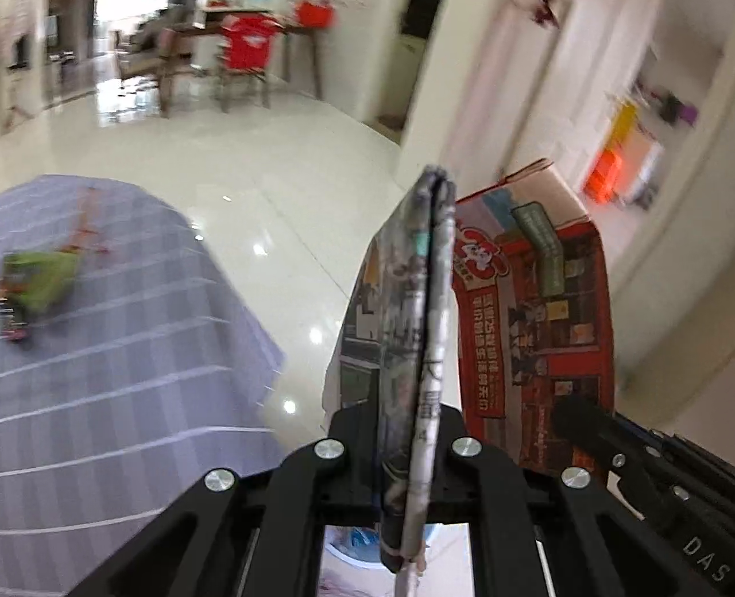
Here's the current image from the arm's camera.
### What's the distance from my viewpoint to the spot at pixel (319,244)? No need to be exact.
About 141 centimetres from the camera.

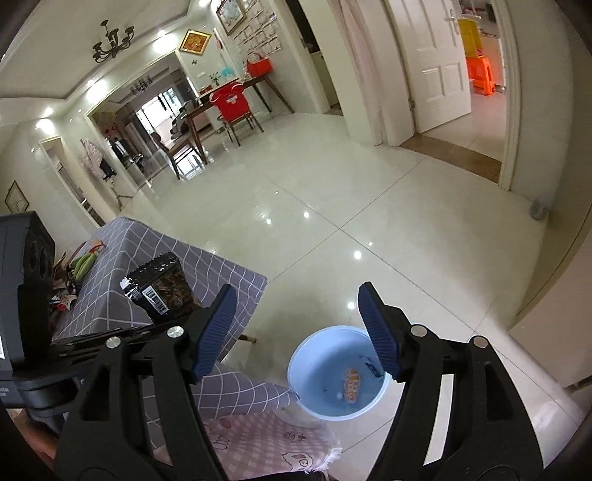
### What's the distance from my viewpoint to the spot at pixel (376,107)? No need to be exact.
About 132 centimetres from the camera.

